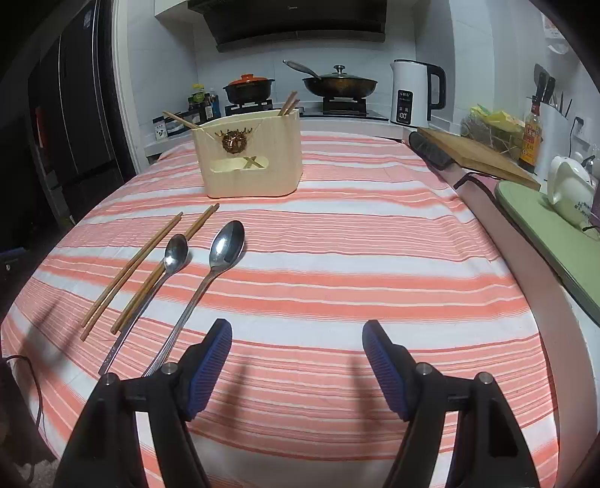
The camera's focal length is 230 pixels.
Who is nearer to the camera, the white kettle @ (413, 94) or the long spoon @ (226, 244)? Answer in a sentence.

Between the white kettle @ (413, 94) and the long spoon @ (226, 244), the one that comes first in depth is the long spoon.

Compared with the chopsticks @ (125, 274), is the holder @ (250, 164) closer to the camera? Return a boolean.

false

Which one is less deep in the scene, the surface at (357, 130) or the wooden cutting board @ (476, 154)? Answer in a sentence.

Measured from the camera, the closer of the surface at (357, 130) and the wooden cutting board @ (476, 154) is the wooden cutting board @ (476, 154).

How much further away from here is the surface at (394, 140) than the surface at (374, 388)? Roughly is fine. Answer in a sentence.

How much farther the surface at (394, 140) is than the surface at (374, 388) from the camera: 47 centimetres.

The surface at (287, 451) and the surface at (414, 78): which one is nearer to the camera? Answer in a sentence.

The surface at (287, 451) and the surface at (414, 78) differ in depth, and the closer of them is the surface at (287, 451).

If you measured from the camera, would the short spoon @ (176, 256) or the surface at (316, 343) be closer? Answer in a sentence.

Between the short spoon @ (176, 256) and the surface at (316, 343), the one that comes first in depth is the surface at (316, 343).

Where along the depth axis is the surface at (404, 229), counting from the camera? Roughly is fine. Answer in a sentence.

The camera is separated from the surface at (404, 229) by 26 centimetres.

